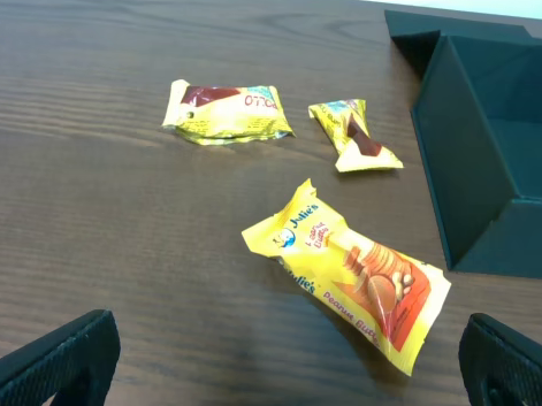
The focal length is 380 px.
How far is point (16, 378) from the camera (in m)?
0.06
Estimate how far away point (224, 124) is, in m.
0.30
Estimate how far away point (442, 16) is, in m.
0.53
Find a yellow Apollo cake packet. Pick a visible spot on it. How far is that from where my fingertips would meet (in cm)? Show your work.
Where the fingertips would meet: at (283, 331), depth: about 9.5 cm
Yellow Apollo cake packet: at (216, 114), depth: about 29.9 cm
Ahead = object depth - fingertip depth = 29.9 - 9.5 = 20.4 cm
Right of the fingertips: about -5.5 cm
Down from the fingertips: about -10.2 cm
Total distance = sqrt(ahead^2 + right^2 + down^2) = sqrt(20.4^2 + (-5.5)^2 + (-10.2)^2) = 23.5 cm
